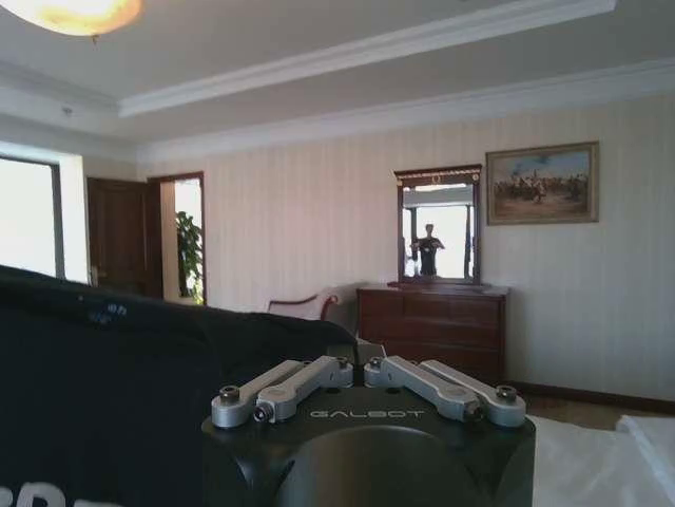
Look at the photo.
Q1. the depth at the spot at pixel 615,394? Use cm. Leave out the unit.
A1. 301

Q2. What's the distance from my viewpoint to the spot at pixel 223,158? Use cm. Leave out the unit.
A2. 451

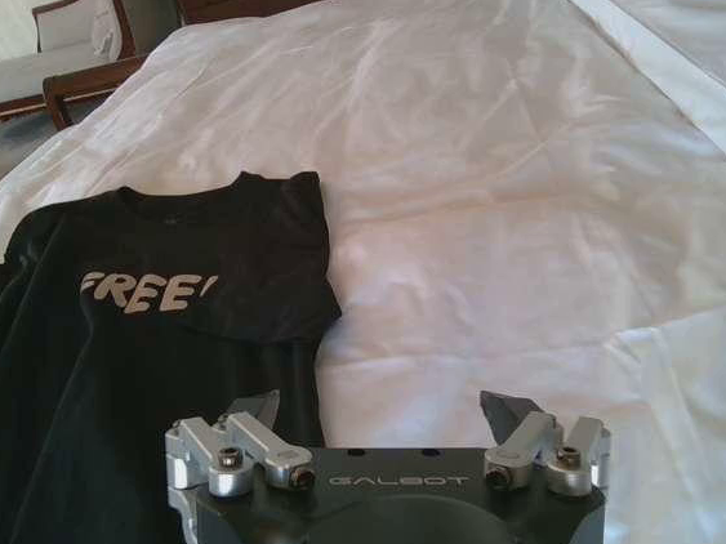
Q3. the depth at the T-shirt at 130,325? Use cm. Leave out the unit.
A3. 48

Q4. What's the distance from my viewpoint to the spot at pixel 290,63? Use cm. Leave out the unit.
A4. 105

